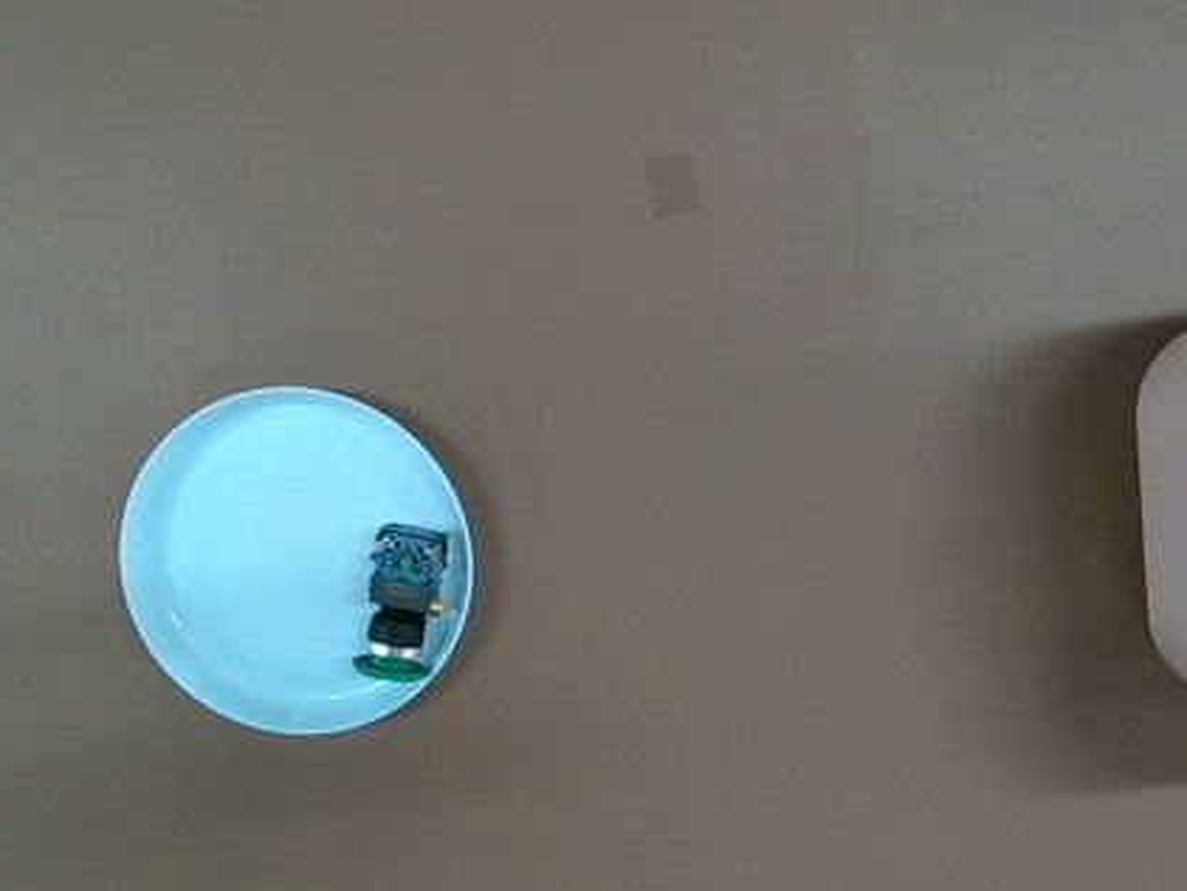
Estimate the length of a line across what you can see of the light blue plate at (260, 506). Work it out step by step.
Physical size ≈ 18.4 cm
Edges: (136, 480), (454, 639)
Apparent size = sqrt((454 - 136)^2 + (639 - 480)^2) = 356 px
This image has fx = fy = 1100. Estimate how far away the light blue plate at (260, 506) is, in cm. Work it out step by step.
Distance from the camera = focal length * physical size / apparent size = 1100 * 18.4 / 356 = 56.9 cm
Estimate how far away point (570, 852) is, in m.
0.611
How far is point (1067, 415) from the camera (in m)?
0.575
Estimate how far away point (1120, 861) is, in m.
0.613
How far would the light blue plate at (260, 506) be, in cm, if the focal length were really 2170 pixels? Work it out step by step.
Distance from the camera = focal length * physical size / apparent size = 2170 * 18.4 / 356 = 112.2 cm
